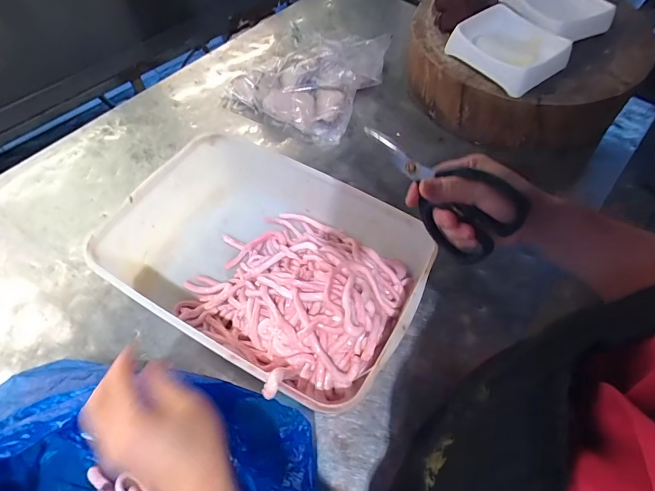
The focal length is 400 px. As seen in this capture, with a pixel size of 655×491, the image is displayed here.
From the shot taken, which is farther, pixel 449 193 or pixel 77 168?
pixel 77 168

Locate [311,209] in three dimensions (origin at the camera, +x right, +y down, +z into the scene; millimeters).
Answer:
(-24, -53, 594)

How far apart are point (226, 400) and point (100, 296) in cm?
24.7

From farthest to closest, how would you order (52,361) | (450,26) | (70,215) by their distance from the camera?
(450,26)
(70,215)
(52,361)

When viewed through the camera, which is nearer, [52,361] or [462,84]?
[52,361]

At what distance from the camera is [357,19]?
884 millimetres

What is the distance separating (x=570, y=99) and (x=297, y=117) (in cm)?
42.5

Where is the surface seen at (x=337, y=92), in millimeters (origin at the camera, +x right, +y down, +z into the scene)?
(17, -268, 699)

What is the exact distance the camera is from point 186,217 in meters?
0.593

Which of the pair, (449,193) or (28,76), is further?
(28,76)

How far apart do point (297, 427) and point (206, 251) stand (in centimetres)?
28.4

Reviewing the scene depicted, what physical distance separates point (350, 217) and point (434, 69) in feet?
0.985

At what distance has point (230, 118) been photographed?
2.417 ft

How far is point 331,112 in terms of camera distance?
687 millimetres

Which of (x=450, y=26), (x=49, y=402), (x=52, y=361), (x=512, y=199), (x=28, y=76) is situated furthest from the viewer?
(x=28, y=76)

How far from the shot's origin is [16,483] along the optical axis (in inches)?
16.99

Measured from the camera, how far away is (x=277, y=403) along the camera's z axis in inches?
17.17

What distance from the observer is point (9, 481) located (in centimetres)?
43.2

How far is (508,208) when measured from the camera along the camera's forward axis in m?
0.352

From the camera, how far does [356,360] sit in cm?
43.7

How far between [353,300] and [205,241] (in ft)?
0.865

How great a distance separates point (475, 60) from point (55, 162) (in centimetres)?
70.8

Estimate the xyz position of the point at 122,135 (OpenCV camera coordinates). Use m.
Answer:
(-0.363, -0.195, 0.707)
